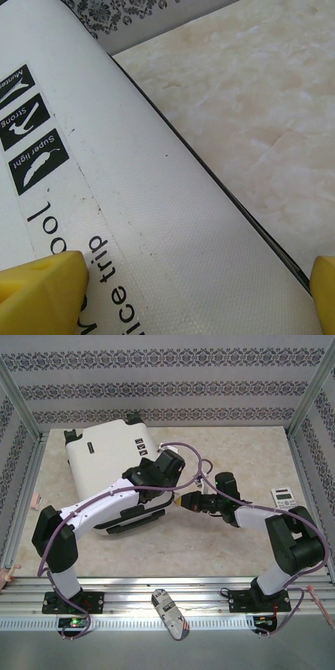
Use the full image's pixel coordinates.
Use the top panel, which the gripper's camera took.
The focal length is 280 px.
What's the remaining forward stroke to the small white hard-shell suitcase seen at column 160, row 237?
8mm from the fingertips.

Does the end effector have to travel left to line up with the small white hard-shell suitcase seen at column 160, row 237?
Yes.

